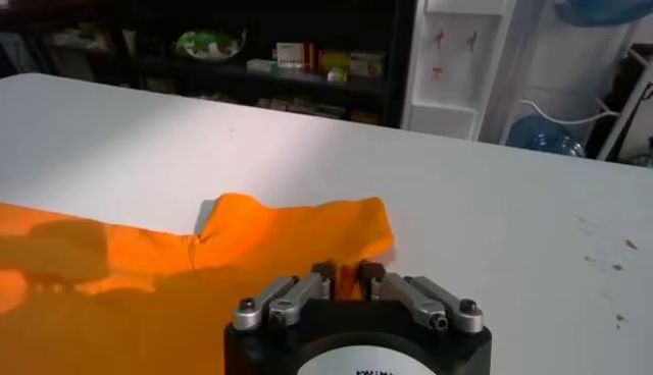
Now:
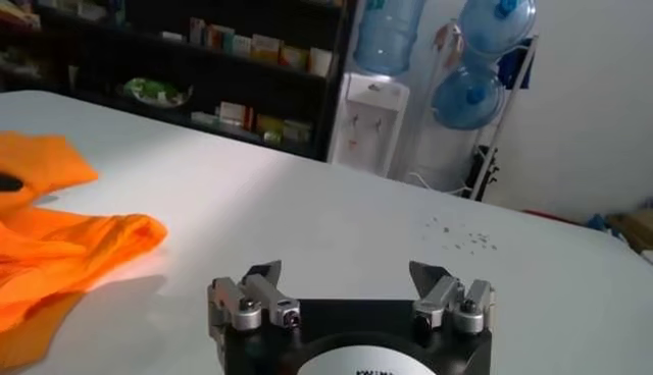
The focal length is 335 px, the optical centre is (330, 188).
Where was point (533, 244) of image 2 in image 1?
out of view
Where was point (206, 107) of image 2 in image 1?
[263, 52]
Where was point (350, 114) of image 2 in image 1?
[432, 32]
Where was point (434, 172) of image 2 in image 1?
[556, 95]
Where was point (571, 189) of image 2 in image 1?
out of view
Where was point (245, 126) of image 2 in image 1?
[306, 68]
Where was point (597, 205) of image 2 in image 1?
out of view
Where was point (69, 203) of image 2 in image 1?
out of view
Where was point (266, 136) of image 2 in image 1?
[330, 76]
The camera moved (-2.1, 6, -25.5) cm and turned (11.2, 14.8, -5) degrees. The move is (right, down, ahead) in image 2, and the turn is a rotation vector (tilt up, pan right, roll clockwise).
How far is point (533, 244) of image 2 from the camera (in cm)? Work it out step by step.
Match in image 1: out of view, so can't triangulate
Estimated depth: about 51.9 cm
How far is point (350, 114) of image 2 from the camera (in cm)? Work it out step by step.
Match in image 1: (432, 32)
Lens distortion: small
Corrected for the turn = (432, 32) rotated by (-11.2, -14.8, 5) degrees = (348, 116)
Parallax in x = 348 - 350 = -2 px, too small to triangulate
Estimated depth: about 152.3 cm
